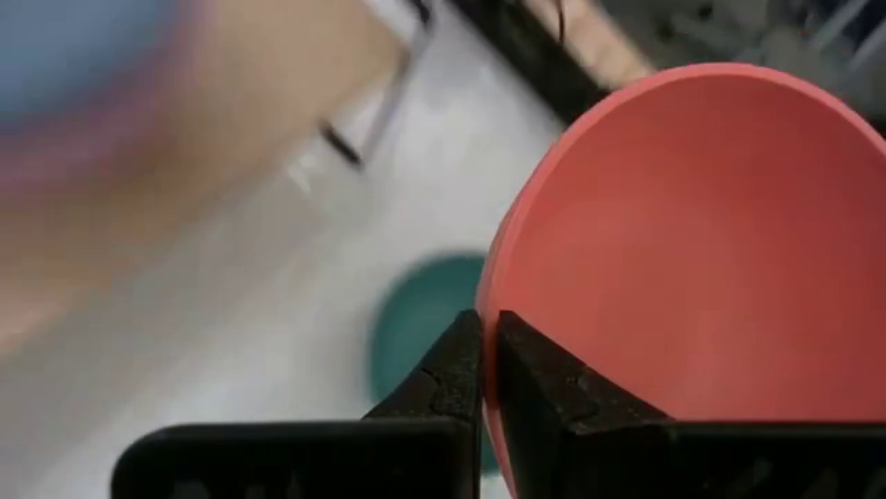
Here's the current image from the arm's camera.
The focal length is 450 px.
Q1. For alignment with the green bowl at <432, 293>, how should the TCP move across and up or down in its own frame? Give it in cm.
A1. Left: 2.3 centimeters and down: 10.8 centimeters

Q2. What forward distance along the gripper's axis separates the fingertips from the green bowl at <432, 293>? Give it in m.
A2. 0.256 meters

